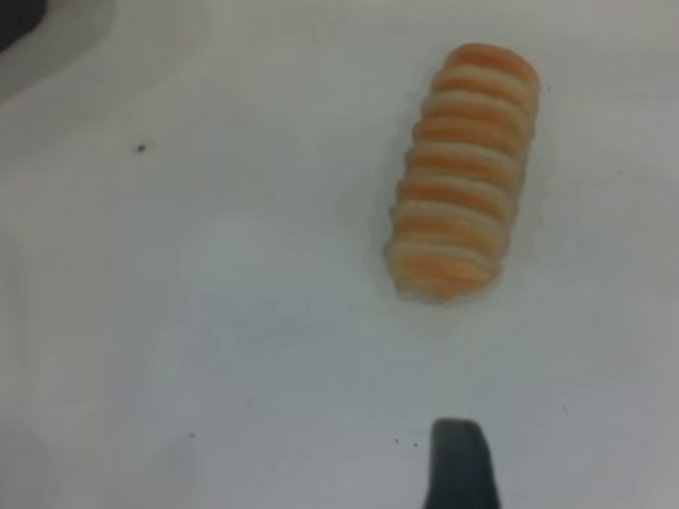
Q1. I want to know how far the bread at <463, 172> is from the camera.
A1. The range from the camera to the bread at <463, 172> is 15.9 in.

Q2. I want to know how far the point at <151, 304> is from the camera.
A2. The range from the camera to the point at <151, 304> is 17.3 in.

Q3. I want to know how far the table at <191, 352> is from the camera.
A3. The range from the camera to the table at <191, 352> is 16.8 in.

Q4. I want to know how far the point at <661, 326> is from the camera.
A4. The range from the camera to the point at <661, 326> is 16.2 in.

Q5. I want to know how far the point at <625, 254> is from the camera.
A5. The range from the camera to the point at <625, 254> is 16.8 in.

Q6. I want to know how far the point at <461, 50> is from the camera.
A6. The range from the camera to the point at <461, 50> is 17.2 in.

